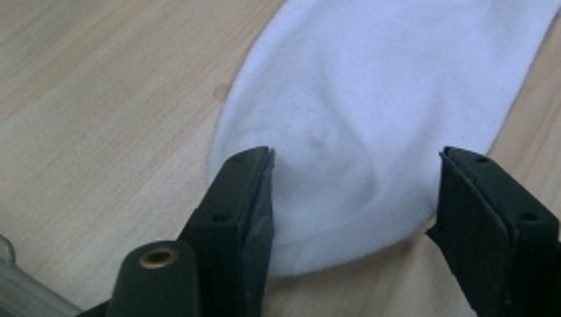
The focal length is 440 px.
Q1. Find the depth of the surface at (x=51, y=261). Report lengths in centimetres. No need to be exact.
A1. 10 cm

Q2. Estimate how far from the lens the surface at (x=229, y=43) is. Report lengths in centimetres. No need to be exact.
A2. 14 cm

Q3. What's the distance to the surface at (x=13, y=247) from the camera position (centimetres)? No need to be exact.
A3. 10 cm

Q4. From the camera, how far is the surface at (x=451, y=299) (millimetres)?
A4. 107 mm

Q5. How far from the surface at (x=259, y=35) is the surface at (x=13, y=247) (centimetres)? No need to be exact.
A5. 9 cm

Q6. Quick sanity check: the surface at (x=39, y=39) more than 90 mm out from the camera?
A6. yep

